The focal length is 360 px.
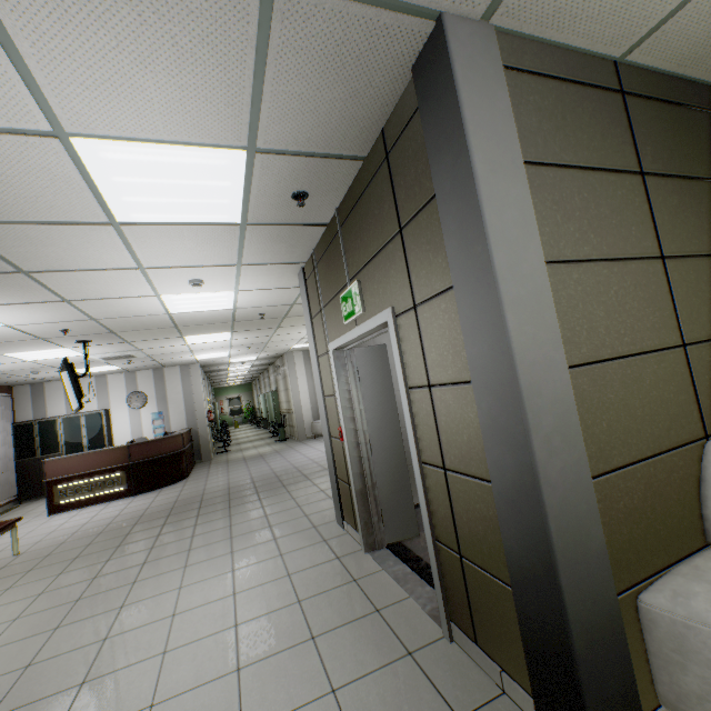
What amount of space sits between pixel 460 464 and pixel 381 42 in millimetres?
2179

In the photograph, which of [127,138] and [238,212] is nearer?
[127,138]

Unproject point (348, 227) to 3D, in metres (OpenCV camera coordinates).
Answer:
(-0.06, -1.10, 3.04)

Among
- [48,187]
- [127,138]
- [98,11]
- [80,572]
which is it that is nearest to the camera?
[98,11]

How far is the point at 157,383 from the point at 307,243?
395 inches

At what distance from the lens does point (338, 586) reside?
3.09m

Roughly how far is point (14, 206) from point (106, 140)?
1031 mm

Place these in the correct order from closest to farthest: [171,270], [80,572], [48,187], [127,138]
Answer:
[127,138] < [48,187] < [171,270] < [80,572]

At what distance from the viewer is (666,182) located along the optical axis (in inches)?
82.4

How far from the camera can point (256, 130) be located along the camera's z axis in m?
2.15

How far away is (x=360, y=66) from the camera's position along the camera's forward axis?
1.82 meters

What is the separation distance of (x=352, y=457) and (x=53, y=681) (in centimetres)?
270

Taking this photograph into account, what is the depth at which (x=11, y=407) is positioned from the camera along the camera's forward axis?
32.5 feet

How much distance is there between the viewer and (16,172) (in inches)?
84.6

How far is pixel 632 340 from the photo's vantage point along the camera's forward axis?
1805 mm

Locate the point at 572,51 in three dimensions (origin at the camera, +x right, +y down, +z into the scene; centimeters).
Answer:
(119, -167, 196)

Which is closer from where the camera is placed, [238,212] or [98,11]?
[98,11]

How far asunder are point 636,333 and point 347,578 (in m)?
2.93

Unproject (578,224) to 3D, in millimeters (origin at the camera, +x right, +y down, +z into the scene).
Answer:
(1115, -654, 1780)

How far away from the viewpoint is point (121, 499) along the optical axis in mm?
8117

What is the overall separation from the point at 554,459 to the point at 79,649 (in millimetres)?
3789

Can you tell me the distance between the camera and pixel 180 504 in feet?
22.1

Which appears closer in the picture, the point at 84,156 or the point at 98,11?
the point at 98,11
